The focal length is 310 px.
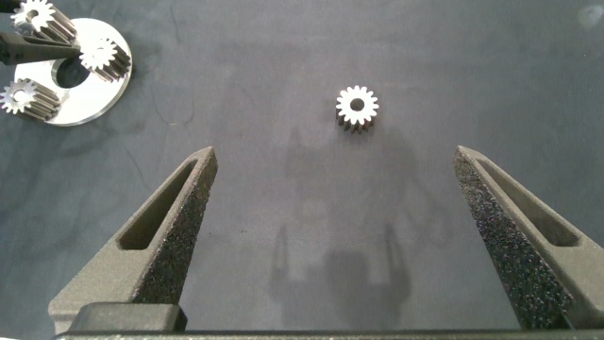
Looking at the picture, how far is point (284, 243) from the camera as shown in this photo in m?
0.304

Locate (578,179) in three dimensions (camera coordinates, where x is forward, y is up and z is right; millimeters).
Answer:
(298, -9, 268)

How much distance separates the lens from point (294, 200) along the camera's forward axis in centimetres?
31.3

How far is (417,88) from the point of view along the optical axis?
0.332 meters

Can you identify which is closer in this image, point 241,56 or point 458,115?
point 458,115

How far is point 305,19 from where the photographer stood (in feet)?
1.189

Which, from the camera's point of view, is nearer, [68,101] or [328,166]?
[328,166]

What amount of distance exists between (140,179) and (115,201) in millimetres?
34

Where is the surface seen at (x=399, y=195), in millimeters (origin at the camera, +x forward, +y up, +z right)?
(307, -25, 94)

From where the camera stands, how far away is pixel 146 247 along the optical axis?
8.4cm

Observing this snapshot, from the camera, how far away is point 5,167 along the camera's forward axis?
0.344m

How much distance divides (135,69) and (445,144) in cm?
36.3

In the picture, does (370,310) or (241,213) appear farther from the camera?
(241,213)

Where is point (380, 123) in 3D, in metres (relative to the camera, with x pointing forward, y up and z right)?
(0.326, 0.050, 0.079)

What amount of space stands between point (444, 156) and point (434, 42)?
13.3 cm

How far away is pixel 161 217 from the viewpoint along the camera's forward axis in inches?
3.59

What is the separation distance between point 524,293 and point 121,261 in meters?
0.105

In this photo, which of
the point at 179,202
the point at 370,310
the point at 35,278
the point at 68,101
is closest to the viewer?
the point at 179,202

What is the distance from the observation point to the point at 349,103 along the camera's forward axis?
0.305 metres

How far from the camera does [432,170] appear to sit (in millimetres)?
311

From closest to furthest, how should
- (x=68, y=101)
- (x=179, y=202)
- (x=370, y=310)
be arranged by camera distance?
(x=179, y=202), (x=370, y=310), (x=68, y=101)

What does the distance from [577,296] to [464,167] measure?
58 millimetres

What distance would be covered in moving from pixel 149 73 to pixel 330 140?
229mm
